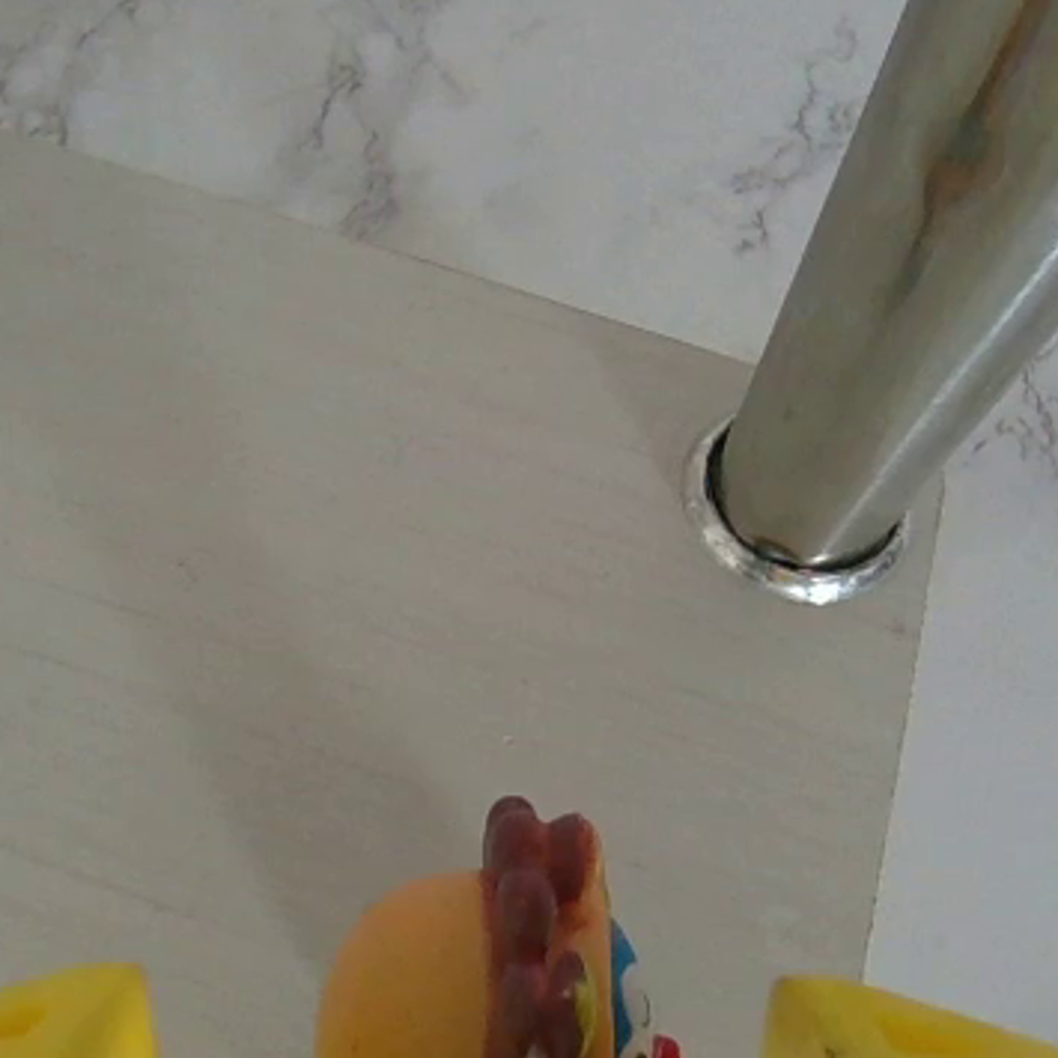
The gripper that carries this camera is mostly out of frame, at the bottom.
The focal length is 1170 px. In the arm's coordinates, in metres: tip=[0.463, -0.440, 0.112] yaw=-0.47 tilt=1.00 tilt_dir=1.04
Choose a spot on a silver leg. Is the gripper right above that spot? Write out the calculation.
Silver leg: pixel (1047, 93)
Spot straight below the gripper: (463, 1035)
Gap right in the picture ~ 0.043 m
Gap up in the picture ~ 0.067 m
Picture right, in the arm's axes = (cos(yaw), sin(yaw)) = (cos(-0.47), sin(-0.47)) = (0.892, -0.453)
Picture up, in the arm's axes = (-sin(yaw), cos(yaw)) = (0.453, 0.892)
Move = gap right * picture right + gap up * picture up = 0.043 * (0.892, -0.453) + 0.067 * (0.453, 0.892) = (0.069, 0.040) m
Target = tip + move = (0.463, -0.440) + (0.069, 0.040) = (0.532, -0.400) m
Length of the move = sqrt(0.069**2 + 0.040**2) = 0.080 m
Lined up (within 0.02 m)? 0.080 >= 0.02, so no
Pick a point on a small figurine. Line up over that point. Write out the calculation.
Small figurine: pixel (493, 1056)
Spot straight below the gripper: (463, 1035)
Gap right in the picture ~ 0.000 m
Gap up in the picture ~ -0.004 m
Picture right, in the arm's axes = (cos(yaw), sin(yaw)) = (cos(-0.47), sin(-0.47)) = (0.892, -0.453)
Picture up, in the arm's axes = (-sin(yaw), cos(yaw)) = (0.453, 0.892)
Move = gap right * picture right + gap up * picture up = 0.000 * (0.892, -0.453) + (-0.004) * (0.453, 0.892) = (-0.002, -0.004) m
Target = tip + move = (0.463, -0.440) + (-0.002, -0.004) = (0.461, -0.444) m
Length of the move = sqrt((-0.002)**2 + (-0.004)**2) = 0.004 m
Lined up already (within 0.02 m)? 0.004 < 0.02, so yes
